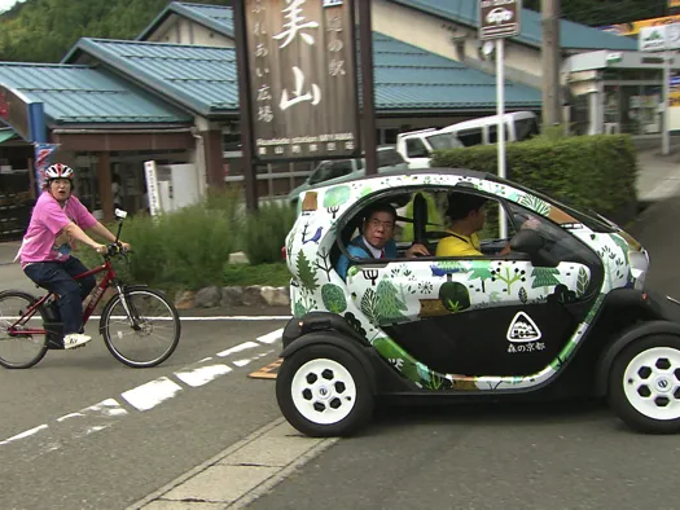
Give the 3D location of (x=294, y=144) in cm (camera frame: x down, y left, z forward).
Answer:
(-166, 68, 1148)

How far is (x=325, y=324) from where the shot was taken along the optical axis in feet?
16.3

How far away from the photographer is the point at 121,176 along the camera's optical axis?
22775 millimetres

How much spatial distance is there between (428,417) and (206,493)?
5.45ft

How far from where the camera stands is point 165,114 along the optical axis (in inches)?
821

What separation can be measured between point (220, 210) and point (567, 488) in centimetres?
777

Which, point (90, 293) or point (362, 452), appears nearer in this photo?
point (362, 452)

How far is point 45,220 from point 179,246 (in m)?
3.08

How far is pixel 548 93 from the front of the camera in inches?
480

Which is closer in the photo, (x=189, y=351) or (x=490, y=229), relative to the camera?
(x=189, y=351)

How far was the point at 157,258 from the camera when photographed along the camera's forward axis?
400 inches

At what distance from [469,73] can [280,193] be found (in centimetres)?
1034

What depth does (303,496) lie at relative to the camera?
4109 millimetres

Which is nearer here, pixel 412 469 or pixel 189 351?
pixel 412 469

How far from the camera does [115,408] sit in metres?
5.95

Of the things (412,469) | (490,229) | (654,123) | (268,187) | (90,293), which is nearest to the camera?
(412,469)

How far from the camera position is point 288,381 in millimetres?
4912

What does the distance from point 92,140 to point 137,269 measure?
1017cm

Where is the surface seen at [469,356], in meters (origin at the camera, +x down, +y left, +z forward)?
(0.64, -0.81, 4.86)

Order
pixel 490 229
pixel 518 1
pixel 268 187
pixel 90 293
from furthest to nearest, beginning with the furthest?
pixel 268 187, pixel 490 229, pixel 518 1, pixel 90 293

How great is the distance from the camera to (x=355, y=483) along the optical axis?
4.23 m

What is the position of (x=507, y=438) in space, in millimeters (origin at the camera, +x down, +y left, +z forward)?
(1116, -1016, 4726)

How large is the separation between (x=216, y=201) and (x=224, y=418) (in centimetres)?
614
